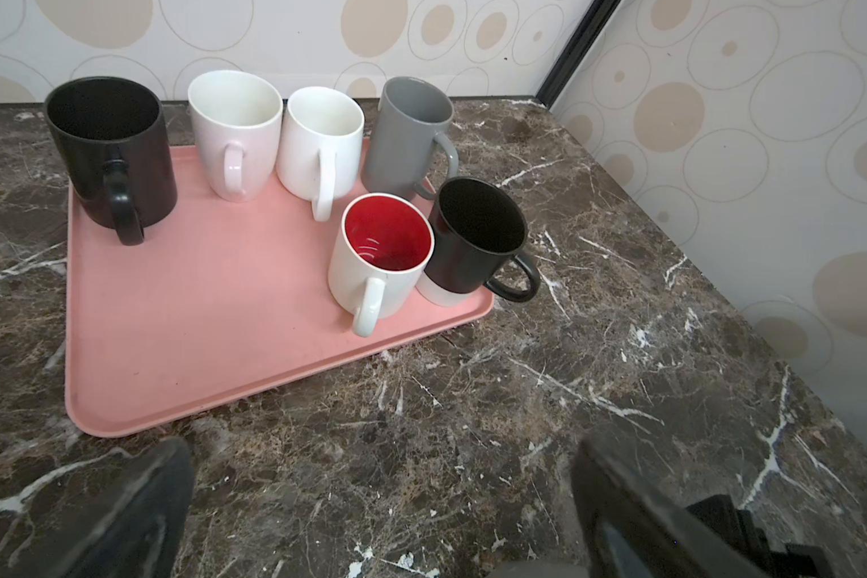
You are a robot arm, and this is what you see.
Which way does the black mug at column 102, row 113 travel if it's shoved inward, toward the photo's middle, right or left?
right
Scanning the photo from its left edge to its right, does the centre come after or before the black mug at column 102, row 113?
after
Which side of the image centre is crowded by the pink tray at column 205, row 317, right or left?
left
